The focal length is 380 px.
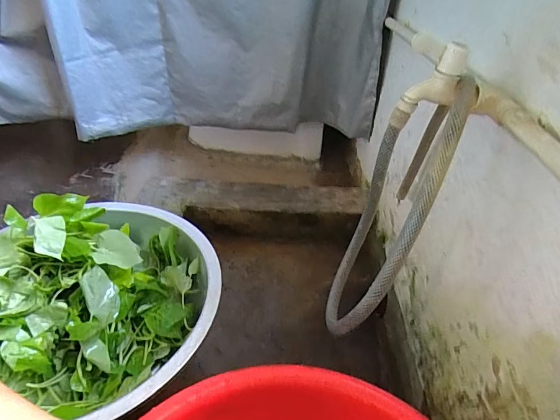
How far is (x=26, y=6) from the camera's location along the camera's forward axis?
849 mm

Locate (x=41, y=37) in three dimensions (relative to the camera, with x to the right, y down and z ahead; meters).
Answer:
(-0.566, -0.410, 0.890)

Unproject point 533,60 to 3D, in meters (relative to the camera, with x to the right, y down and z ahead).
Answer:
(0.270, -0.159, 0.414)

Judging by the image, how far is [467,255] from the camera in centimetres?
51.4

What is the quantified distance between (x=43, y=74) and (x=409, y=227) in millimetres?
1002

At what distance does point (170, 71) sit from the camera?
102.2 cm

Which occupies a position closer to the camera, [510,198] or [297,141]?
[510,198]

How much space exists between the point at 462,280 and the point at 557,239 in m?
0.177

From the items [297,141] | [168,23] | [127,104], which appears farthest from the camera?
[297,141]

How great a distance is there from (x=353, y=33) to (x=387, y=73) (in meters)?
0.195

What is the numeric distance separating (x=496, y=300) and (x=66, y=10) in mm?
980

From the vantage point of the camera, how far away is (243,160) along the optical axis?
1335 millimetres

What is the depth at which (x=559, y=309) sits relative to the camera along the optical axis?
0.346 meters

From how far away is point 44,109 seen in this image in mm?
1024

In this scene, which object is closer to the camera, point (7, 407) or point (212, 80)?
point (7, 407)

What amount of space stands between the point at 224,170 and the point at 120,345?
86.0 cm

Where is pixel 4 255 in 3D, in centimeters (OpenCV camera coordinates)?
(-38.1, 6.2, 51.8)

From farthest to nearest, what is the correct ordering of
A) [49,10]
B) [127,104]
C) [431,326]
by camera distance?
[127,104] > [49,10] > [431,326]

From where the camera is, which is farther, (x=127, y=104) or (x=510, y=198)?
(x=127, y=104)

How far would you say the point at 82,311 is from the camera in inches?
22.41

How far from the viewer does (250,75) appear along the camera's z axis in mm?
1031

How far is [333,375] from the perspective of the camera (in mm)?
373

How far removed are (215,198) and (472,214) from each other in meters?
0.624
